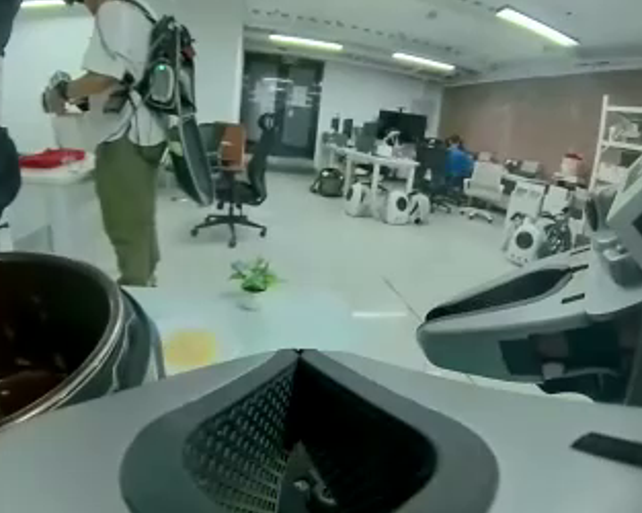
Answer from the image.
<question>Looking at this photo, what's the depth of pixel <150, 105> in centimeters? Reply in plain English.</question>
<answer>101 centimetres.</answer>
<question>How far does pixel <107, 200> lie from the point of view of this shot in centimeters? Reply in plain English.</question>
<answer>Depth: 111 centimetres.</answer>
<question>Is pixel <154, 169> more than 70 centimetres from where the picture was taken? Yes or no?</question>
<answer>yes</answer>
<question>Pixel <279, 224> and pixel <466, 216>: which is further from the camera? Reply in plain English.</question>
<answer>Pixel <466, 216> is the more distant one.</answer>
